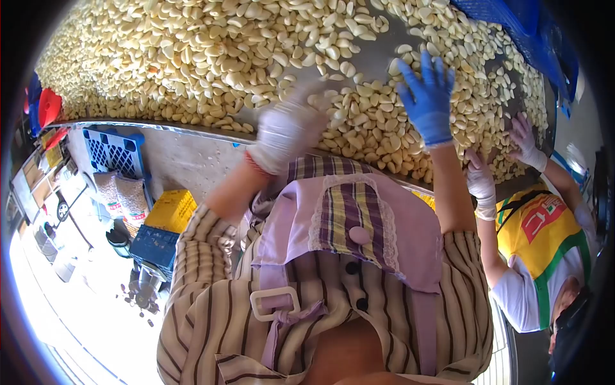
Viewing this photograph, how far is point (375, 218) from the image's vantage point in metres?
0.203

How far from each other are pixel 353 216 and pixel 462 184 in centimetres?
25.7

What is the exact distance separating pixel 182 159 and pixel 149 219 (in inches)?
35.33

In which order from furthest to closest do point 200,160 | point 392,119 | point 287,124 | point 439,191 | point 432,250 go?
1. point 200,160
2. point 392,119
3. point 439,191
4. point 287,124
5. point 432,250

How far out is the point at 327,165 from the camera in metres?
0.333

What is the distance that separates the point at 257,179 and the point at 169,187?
7.341 ft

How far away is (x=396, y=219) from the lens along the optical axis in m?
0.201

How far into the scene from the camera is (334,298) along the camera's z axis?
5.83 inches

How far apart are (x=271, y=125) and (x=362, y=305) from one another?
257 mm

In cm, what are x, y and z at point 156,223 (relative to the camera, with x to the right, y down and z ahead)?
(-160.4, 27.4, 161.4)

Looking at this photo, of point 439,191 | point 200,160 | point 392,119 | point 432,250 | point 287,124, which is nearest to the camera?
point 432,250

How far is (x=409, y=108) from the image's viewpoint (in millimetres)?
286

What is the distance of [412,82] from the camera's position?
0.266 metres

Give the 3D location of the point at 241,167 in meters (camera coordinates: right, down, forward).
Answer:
(-0.100, -0.045, 0.281)

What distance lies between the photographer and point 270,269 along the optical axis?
0.509ft

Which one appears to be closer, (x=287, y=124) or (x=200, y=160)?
(x=287, y=124)

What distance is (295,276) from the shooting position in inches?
6.87

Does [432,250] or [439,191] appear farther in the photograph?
[439,191]

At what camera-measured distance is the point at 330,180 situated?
24.4 cm

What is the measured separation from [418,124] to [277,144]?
24.0 centimetres

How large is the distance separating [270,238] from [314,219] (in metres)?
0.050

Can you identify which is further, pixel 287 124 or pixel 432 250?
pixel 287 124

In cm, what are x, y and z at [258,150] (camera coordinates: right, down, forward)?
(-7.5, -7.0, 28.1)
